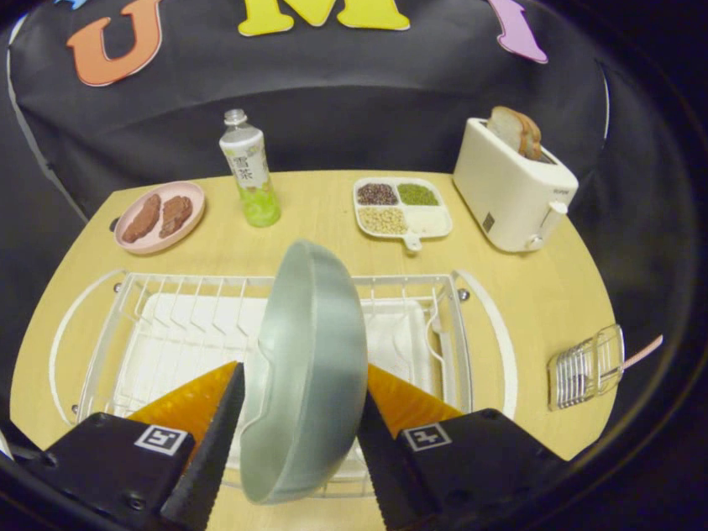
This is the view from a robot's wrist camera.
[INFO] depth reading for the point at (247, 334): 30.4 cm
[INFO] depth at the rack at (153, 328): 28.8 cm
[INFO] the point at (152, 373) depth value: 25.1 cm
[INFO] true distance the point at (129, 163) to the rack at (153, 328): 54.0 cm
